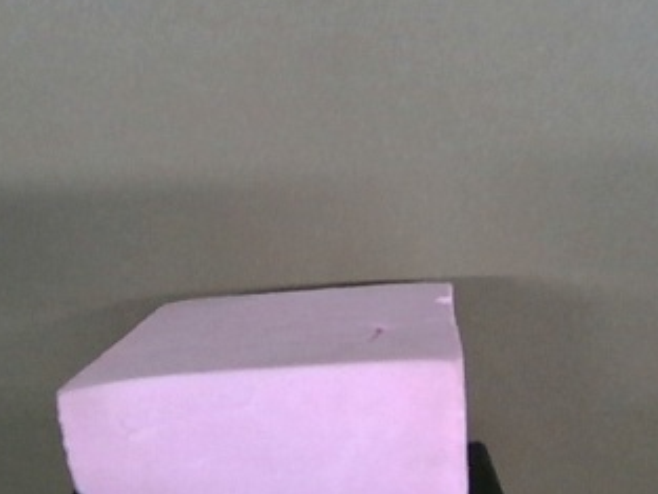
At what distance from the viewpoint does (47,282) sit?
207mm

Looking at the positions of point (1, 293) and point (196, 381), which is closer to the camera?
point (196, 381)

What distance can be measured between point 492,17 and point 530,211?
0.154 ft

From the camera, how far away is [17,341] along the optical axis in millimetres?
212

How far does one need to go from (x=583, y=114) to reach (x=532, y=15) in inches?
1.03

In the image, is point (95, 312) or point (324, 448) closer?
point (324, 448)

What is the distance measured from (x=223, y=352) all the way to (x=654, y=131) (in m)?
0.116

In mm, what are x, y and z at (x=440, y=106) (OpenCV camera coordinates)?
(27, -34, 192)

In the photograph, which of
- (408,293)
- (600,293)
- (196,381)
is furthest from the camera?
(600,293)

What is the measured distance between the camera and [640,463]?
206 mm

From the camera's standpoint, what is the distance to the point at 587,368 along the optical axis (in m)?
0.203

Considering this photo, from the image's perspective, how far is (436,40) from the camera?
7.43 inches

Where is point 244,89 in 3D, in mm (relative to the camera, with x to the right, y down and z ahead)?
(-20, -38, 194)

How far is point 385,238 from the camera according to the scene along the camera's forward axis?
0.656 ft

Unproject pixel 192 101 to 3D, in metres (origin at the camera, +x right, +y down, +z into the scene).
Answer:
(-0.033, -0.035, 0.195)

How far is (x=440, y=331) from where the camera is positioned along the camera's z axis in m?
0.139

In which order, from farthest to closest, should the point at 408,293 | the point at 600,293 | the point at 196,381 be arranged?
the point at 600,293 → the point at 408,293 → the point at 196,381

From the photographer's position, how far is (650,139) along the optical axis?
0.188 meters

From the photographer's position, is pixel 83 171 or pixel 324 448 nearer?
pixel 324 448

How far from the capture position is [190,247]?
0.202m

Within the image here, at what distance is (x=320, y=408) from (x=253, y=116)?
0.094 meters

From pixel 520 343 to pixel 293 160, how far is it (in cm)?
7.2
